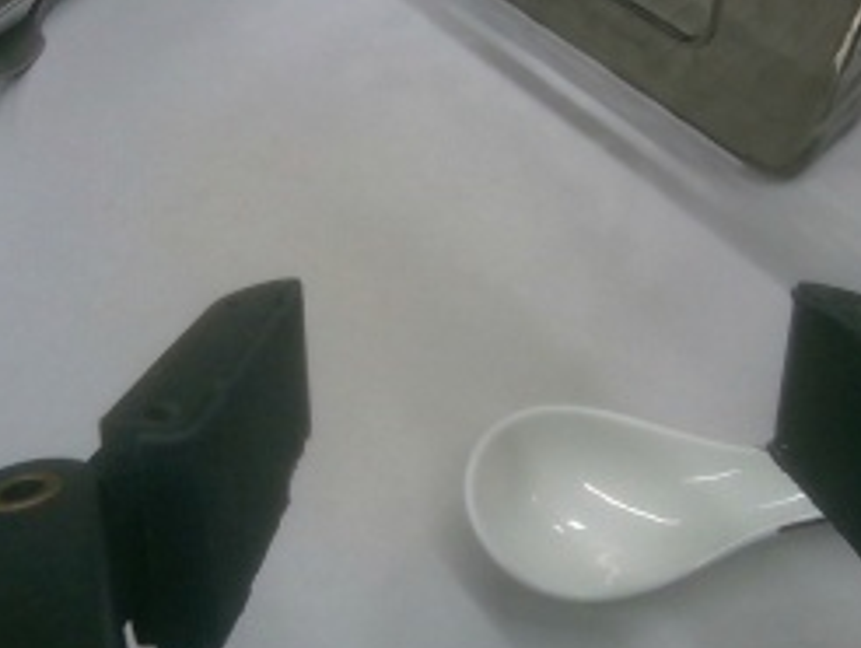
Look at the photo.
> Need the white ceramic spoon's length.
0.062m
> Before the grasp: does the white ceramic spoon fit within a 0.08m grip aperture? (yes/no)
yes
